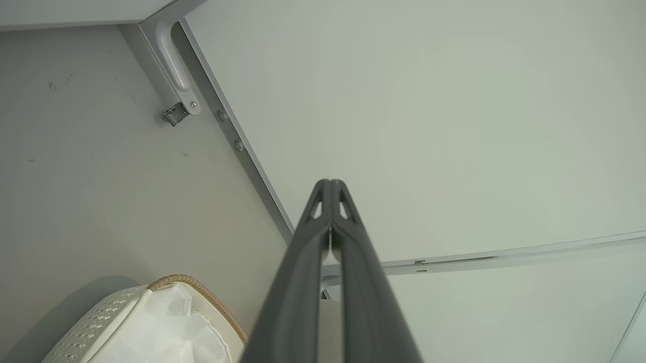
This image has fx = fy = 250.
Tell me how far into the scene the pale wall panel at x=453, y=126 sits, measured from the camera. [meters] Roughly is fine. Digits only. 0.56
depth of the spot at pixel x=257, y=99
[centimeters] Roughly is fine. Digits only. 61
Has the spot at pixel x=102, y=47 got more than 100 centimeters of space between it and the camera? Nope.
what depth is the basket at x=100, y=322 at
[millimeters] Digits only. 283
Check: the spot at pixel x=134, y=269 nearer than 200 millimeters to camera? Nope.
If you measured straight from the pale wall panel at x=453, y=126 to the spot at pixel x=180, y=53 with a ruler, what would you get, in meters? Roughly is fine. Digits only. 0.67
